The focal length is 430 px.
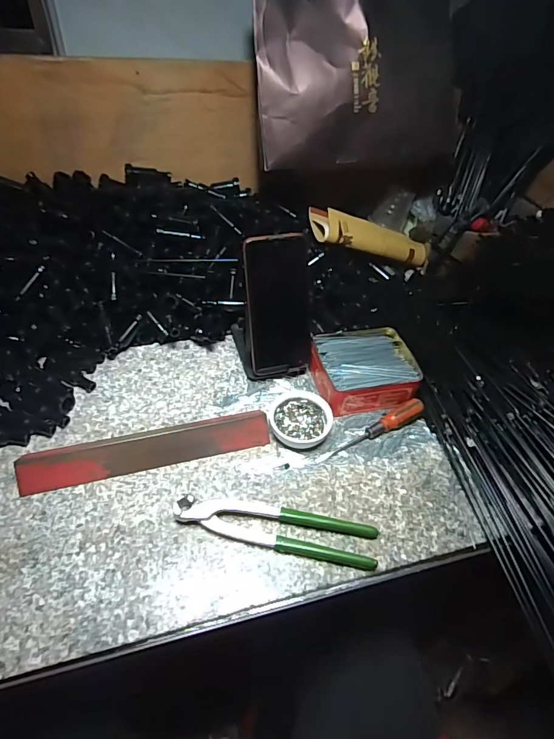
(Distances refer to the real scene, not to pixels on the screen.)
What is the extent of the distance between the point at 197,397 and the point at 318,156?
371mm

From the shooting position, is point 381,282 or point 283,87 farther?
point 381,282

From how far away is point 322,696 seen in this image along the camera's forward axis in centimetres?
51.6

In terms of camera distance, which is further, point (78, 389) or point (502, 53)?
point (502, 53)

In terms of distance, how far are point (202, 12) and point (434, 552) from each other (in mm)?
784

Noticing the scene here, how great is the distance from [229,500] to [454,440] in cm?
27.5

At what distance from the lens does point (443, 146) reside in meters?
0.635

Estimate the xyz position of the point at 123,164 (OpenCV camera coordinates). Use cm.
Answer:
(-23.1, -30.9, 65.4)

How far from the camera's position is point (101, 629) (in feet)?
1.203

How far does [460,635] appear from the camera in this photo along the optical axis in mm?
838

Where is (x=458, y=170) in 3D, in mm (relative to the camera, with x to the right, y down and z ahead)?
(297, -326, 712)

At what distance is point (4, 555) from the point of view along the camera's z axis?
40.0cm

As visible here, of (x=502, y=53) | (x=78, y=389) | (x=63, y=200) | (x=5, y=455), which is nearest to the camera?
(x=5, y=455)

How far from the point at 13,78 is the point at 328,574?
0.697 metres

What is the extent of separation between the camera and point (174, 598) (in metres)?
0.388

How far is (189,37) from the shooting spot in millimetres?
652

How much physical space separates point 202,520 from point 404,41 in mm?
642

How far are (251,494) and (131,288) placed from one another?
317 millimetres

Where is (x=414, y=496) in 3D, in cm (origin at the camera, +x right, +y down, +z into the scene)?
(15.1, 13.9, 47.6)

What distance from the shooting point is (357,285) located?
0.672 metres

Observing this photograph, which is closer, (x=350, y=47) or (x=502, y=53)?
(x=350, y=47)

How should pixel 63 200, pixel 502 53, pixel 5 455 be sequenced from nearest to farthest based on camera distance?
pixel 5 455
pixel 63 200
pixel 502 53

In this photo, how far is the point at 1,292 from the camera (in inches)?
21.15
